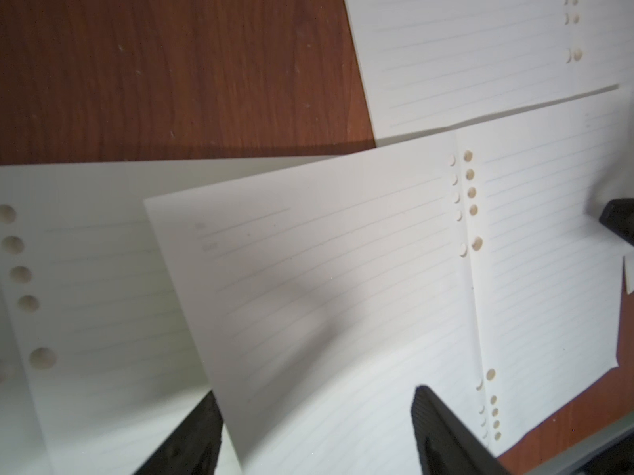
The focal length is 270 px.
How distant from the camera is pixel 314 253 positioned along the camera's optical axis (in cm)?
12.3

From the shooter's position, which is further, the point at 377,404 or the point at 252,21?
the point at 377,404

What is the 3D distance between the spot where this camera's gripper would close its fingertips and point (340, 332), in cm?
3.9

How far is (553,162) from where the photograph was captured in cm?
16.8

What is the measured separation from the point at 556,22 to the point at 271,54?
6.88 inches

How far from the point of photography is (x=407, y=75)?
130 mm

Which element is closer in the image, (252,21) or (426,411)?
(426,411)

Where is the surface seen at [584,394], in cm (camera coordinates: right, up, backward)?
(22.4, -12.3, -21.4)

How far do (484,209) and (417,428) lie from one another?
12.0 centimetres

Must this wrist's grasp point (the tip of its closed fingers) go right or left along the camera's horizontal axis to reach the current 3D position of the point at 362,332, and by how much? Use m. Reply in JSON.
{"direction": "right", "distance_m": 0.021}

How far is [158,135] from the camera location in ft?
0.339

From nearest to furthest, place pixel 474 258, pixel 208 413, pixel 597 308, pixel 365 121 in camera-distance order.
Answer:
pixel 208 413 → pixel 365 121 → pixel 474 258 → pixel 597 308

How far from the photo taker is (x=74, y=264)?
0.323 ft

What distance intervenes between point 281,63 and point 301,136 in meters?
0.029

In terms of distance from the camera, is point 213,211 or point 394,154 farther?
point 394,154

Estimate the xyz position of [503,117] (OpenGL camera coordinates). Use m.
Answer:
(0.108, 0.065, -0.151)

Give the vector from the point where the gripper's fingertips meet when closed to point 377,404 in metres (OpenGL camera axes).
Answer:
(0.031, -0.034, -0.049)

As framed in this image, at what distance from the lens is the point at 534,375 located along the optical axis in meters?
0.189

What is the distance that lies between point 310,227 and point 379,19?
0.316 feet

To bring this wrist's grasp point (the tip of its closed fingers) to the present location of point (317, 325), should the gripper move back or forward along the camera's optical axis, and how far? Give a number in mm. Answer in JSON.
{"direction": "forward", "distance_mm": 33}

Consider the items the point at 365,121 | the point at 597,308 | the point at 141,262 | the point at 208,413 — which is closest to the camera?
the point at 208,413

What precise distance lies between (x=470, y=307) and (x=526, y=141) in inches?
3.97

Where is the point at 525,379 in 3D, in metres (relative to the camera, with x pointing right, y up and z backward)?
(0.150, -0.096, -0.186)

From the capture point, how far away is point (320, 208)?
12.3 cm

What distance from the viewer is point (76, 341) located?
10.1 cm

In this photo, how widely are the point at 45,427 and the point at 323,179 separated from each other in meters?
0.142

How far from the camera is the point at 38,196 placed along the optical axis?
94mm
